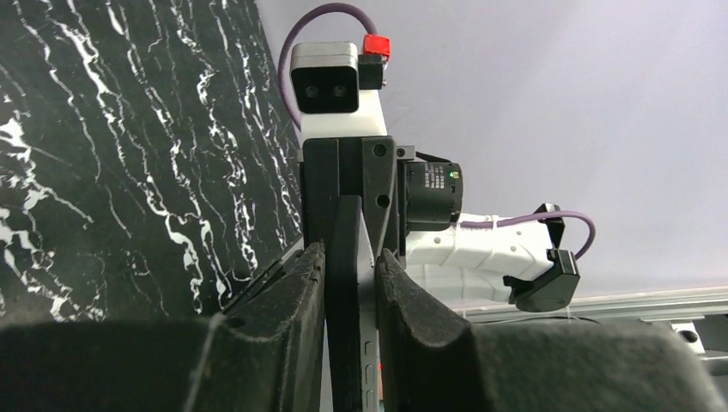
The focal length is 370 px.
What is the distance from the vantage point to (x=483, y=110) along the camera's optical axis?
2.214 feet

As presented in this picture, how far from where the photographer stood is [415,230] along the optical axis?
0.362 meters

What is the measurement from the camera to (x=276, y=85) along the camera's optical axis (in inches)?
27.46

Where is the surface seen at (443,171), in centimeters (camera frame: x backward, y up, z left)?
(-32.5, 3.4, -7.5)

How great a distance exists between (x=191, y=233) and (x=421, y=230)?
265 mm

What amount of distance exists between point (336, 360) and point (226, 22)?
593mm

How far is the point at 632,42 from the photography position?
0.586 metres

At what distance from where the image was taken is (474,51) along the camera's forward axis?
2.120 ft

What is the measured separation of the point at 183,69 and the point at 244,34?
7.73 inches

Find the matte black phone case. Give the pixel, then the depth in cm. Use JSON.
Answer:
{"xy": [342, 274], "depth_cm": 13.1}

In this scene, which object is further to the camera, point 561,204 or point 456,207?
point 561,204

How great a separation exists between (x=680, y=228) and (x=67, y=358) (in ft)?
2.907

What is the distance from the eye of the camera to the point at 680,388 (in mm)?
30

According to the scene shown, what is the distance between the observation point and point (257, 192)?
1.899 feet

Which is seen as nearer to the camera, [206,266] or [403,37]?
[206,266]

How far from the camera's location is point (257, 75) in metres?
0.638

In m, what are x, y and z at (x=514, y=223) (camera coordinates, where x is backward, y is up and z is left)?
(-0.411, -0.015, -0.175)

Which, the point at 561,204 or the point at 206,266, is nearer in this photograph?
the point at 206,266
